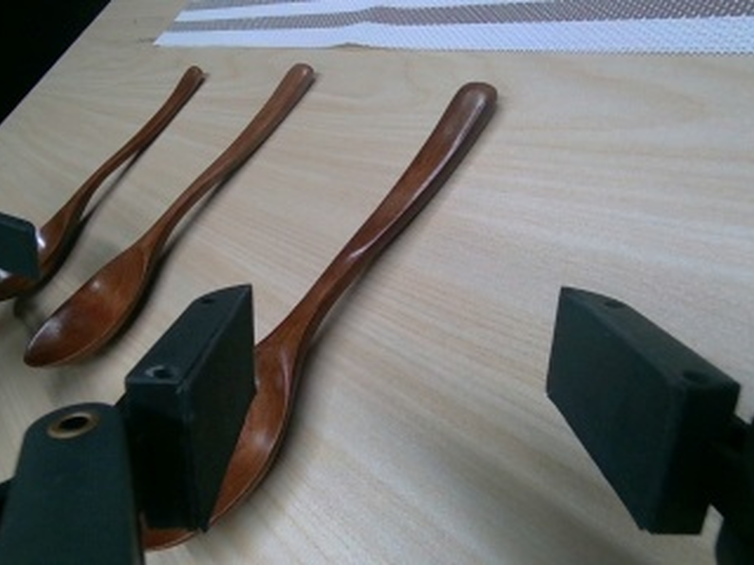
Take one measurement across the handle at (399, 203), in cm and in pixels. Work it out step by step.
Actual size ≈ 11.1 cm
Edges: (291, 344), (491, 85)
Size in the image = sqrt((491 - 291)^2 + (344 - 85)^2) = 327 px
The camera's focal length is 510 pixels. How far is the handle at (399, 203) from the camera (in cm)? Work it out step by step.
Depth = focal length * actual size / size in the image = 510 * 11.1 / 327 = 17.3 cm
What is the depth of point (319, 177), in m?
0.211
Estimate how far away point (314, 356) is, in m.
0.165
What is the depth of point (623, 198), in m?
0.139
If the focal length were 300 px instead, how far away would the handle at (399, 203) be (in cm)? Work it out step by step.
Depth = focal length * actual size / size in the image = 300 * 11.1 / 327 = 10.2 cm
